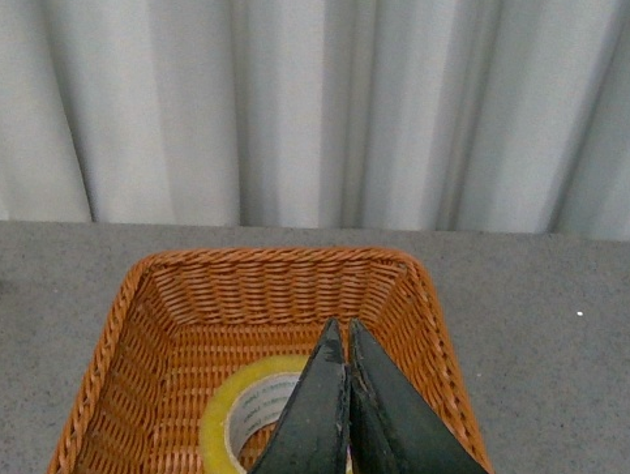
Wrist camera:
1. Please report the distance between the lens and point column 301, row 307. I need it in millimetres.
452 millimetres
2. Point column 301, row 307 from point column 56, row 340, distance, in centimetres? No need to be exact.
22 centimetres
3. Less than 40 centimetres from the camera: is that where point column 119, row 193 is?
no
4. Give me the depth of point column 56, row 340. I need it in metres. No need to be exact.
0.44 metres
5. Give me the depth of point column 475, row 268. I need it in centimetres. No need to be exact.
56 centimetres
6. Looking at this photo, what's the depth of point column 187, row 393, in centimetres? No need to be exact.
39 centimetres
